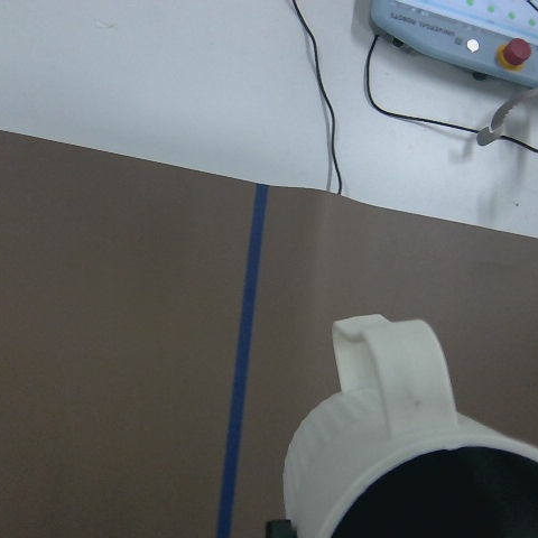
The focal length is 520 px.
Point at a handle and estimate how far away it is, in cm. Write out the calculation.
Pixel: (391, 358)
Edge pixels: (385, 319), (404, 433)
Size in pixels = √((404 − 385)² + (433 − 319)²) = 116 px
True size ≈ 3.1 cm
Distance = focal length × true size / size in pixels = 520 × 3.1 / 116 = 13.9 cm
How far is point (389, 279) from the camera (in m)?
0.45
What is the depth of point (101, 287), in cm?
40.1
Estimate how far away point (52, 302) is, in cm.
39.1
